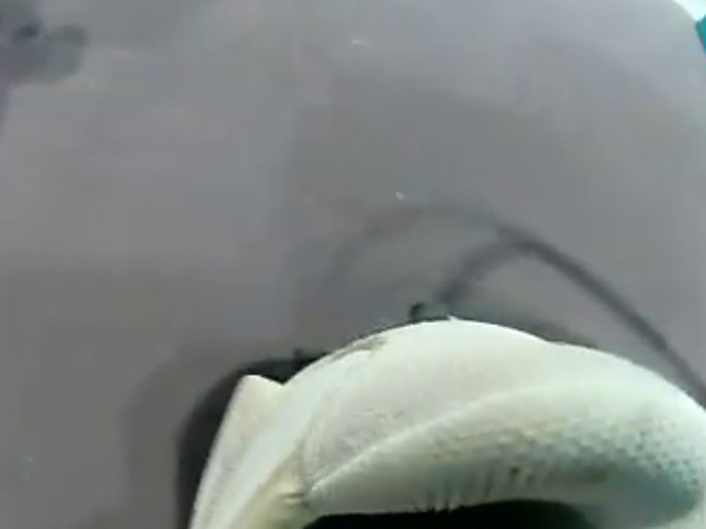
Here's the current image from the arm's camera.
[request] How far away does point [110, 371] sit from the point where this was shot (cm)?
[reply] 12.7 cm
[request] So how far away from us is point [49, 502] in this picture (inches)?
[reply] 4.2 in
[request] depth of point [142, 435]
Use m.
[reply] 0.122 m
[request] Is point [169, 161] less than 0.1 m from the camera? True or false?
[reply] false
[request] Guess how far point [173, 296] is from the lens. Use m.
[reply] 0.140 m
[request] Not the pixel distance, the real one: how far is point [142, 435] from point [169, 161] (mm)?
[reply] 99 mm
